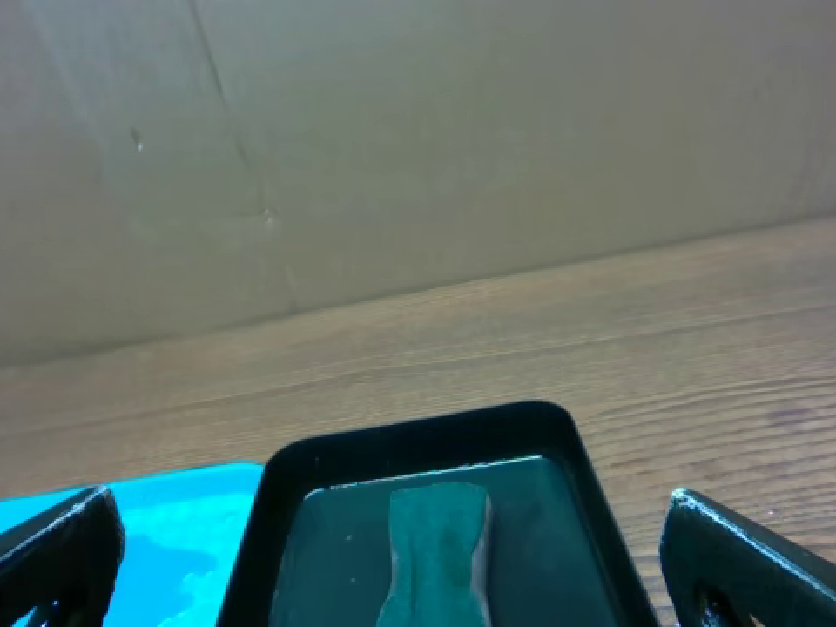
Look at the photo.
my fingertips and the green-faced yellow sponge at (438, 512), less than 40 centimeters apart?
Yes

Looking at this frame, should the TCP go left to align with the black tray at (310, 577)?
Yes

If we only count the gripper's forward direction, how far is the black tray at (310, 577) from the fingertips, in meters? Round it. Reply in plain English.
The along-axis distance from the fingertips to the black tray at (310, 577) works out to 0.15 meters.

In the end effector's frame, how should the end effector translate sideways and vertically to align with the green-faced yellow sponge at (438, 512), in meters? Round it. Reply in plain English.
The sideways and vertical offset from the gripper's axis to the green-faced yellow sponge at (438, 512) is 0.03 meters to the right and 0.15 meters down.

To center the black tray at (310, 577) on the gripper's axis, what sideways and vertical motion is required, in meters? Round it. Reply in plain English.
In the end effector's frame, pointing the fingers straight at the black tray at (310, 577) calls for a shift of 0.04 meters to the left and 0.19 meters down.

